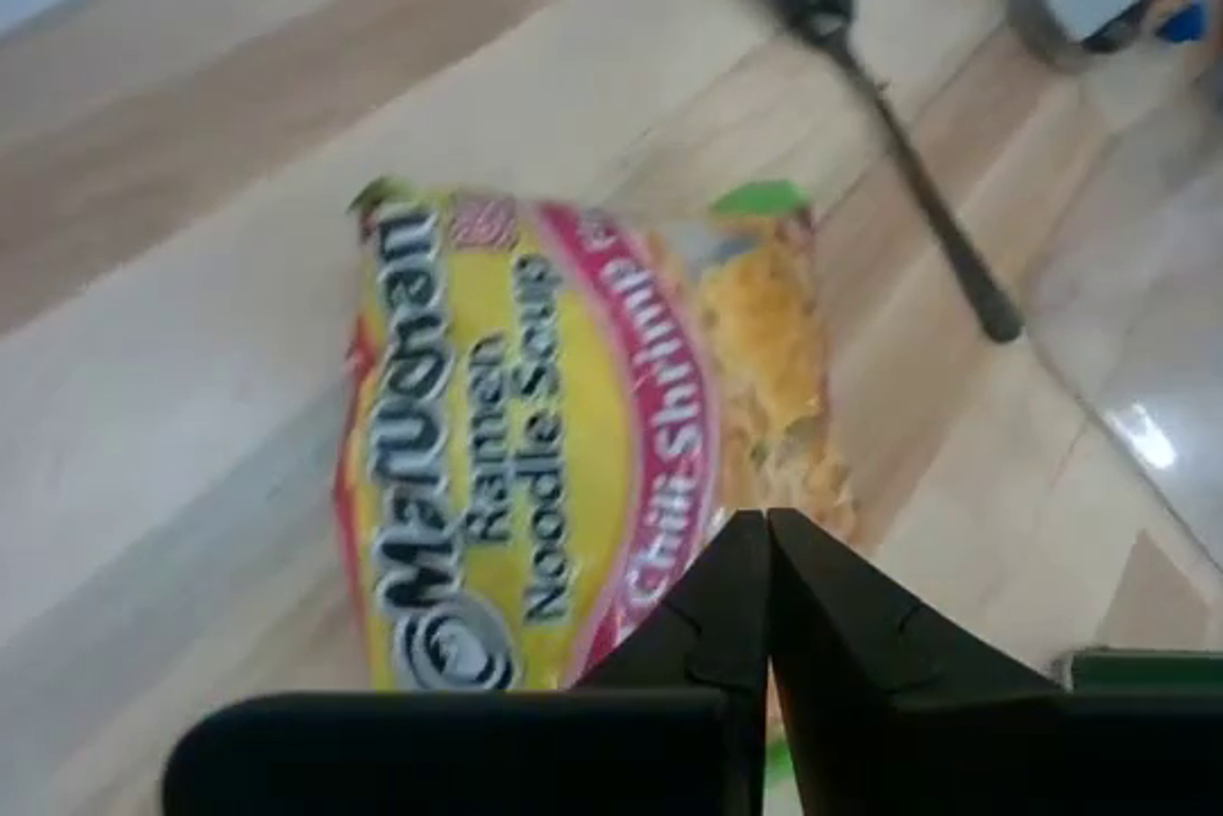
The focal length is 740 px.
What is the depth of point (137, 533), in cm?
14.0
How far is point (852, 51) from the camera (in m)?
0.253
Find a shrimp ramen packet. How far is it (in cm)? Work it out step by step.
Pixel: (589, 409)
Endpoints: (345, 435), (830, 438)
Span in pixels = √((830 − 345)² + (438 − 435)²) = 485 px
Actual span ≈ 9.7 cm
Distance = focal length × actual span ÷ span in pixels = 740 × 9.7 ÷ 485 = 14.8 cm
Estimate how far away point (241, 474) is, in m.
0.150
